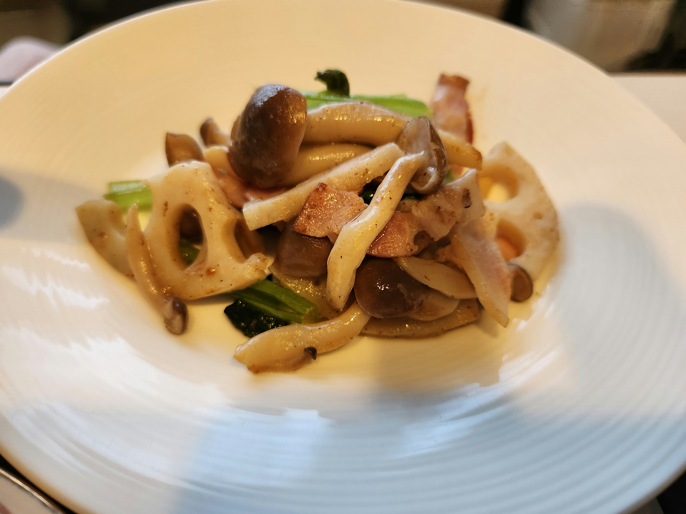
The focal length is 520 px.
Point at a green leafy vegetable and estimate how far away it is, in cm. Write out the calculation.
Location: (343, 94)
Edge pixels: (302, 92), (430, 111)
Size in the image = sqrt((430 - 302)^2 + (111 - 92)^2) = 129 px
Physical size ≈ 4.4 cm
Depth = focal length * physical size / size in the image = 520 * 4.4 / 129 = 17.7 cm
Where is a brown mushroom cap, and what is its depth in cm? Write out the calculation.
Location: (269, 135)
Edge pixels: (251, 183), (285, 87)
Size in the image = sqrt((285 - 251)^2 + (183 - 87)^2) = 102 px
Physical size ≈ 2.7 cm
Depth = focal length * physical size / size in the image = 520 * 2.7 / 102 = 13.8 cm
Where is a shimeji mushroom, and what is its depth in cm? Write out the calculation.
Location: (377, 130)
Edge pixels: (308, 115), (478, 151)
Size in the image = sqrt((478 - 308)^2 + (151 - 115)^2) = 174 px
Physical size ≈ 5.1 cm
Depth = focal length * physical size / size in the image = 520 * 5.1 / 174 = 15.2 cm
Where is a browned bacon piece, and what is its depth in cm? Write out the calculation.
Location: (327, 211)
Edge pixels: (293, 228), (359, 197)
Size in the image = sqrt((359 - 293)^2 + (228 - 197)^2) = 73 px
Physical size ≈ 1.9 cm
Depth = focal length * physical size / size in the image = 520 * 1.9 / 73 = 13.5 cm
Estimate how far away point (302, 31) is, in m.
0.209
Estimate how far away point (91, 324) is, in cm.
13.3
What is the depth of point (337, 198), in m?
0.137
